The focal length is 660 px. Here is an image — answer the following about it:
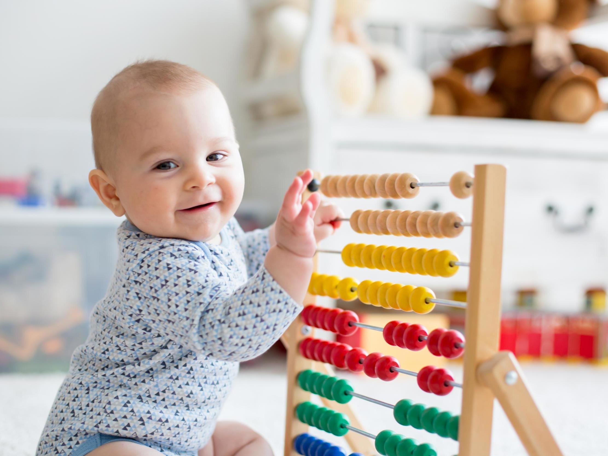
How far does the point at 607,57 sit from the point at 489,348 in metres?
1.67

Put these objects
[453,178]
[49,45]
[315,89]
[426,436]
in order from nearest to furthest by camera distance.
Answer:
[453,178] < [426,436] < [315,89] < [49,45]

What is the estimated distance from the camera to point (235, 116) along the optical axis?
213 cm

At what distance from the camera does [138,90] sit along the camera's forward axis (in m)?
0.72

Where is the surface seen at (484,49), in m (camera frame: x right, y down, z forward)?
(0.57, -0.57, 2.11)

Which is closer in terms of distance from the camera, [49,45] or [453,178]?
[453,178]

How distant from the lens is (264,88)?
188 cm

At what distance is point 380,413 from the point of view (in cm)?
132

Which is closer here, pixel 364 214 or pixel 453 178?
pixel 453 178

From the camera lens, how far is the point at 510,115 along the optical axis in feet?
6.88

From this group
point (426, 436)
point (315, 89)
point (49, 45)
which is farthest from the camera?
point (49, 45)

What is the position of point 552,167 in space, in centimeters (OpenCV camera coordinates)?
(67, -16, 179)

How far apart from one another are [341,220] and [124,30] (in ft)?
4.61

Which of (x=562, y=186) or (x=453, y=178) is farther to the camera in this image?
(x=562, y=186)

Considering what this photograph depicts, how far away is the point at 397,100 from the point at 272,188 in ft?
1.41

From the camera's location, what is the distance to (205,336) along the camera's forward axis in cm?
67

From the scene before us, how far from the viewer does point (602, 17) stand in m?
2.03

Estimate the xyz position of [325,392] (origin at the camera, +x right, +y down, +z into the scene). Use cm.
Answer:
(3, 22, 88)

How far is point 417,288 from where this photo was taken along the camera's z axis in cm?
79

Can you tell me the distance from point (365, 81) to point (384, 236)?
43cm

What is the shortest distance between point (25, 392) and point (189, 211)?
88 cm

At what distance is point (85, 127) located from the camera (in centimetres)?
170

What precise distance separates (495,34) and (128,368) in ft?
6.56
